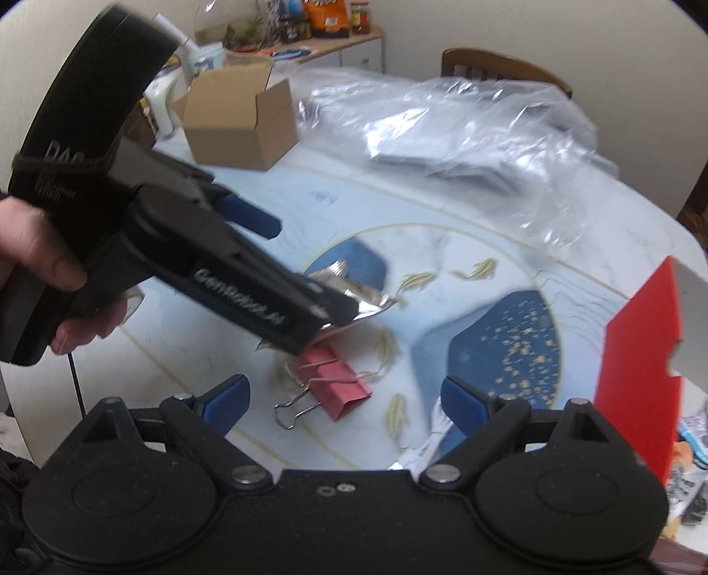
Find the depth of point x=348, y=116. 15.2in.
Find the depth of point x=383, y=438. 8.6in.
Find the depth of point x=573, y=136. 8.5in.
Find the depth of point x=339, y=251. 12.5in.
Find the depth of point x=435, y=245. 12.5in.
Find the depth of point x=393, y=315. 10.8in.
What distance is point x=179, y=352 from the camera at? 10.2in.
